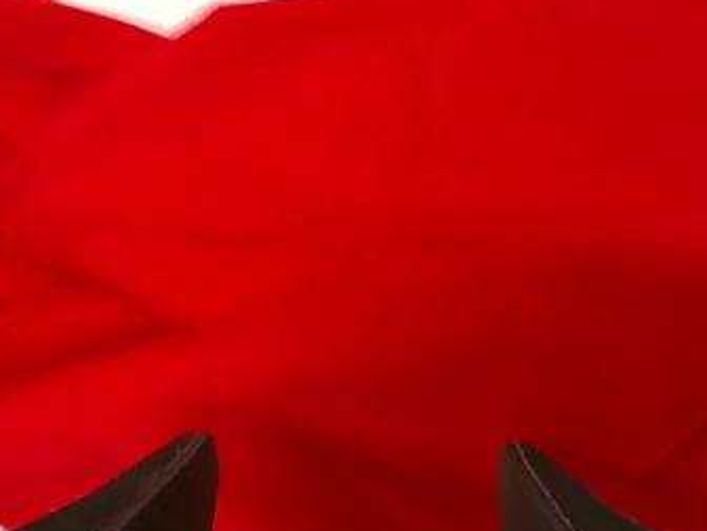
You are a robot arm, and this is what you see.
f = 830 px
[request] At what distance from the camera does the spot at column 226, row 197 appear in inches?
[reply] About 8.6 inches from the camera.
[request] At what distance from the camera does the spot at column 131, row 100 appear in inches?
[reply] About 8.7 inches from the camera.
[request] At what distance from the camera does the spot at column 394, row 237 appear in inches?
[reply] About 8.2 inches from the camera.
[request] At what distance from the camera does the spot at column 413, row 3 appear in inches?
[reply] About 8.1 inches from the camera.
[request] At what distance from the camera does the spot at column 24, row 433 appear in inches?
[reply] About 9.0 inches from the camera.
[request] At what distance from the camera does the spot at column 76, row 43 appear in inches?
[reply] About 8.9 inches from the camera.
